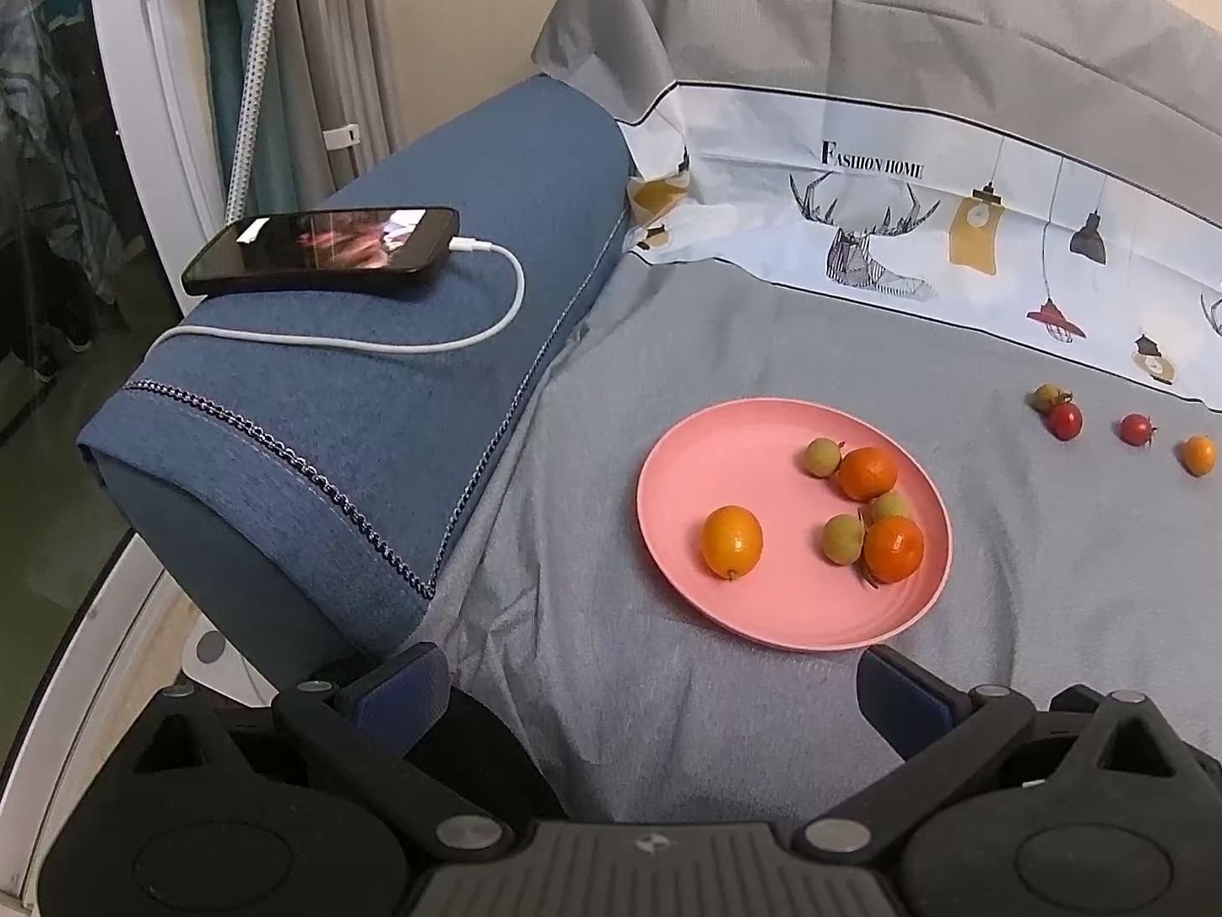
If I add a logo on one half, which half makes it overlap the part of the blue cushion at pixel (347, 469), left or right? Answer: Left.
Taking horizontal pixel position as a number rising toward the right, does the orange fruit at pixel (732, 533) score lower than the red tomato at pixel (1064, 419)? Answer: Yes.
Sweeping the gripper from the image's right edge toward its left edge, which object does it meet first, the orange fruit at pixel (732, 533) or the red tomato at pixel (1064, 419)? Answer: The red tomato.
